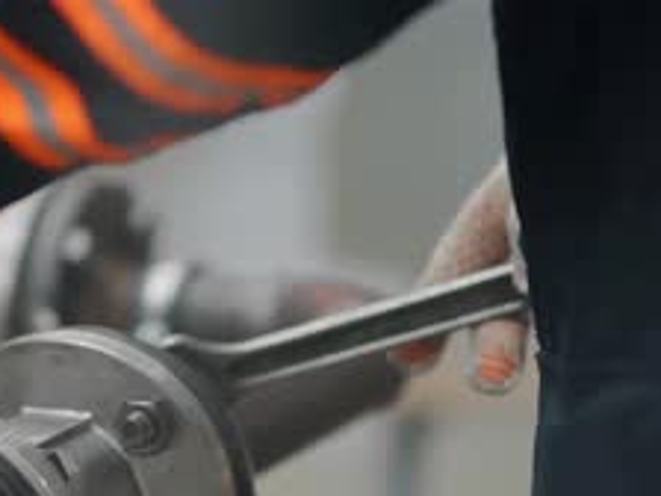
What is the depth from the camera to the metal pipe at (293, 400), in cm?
229.9
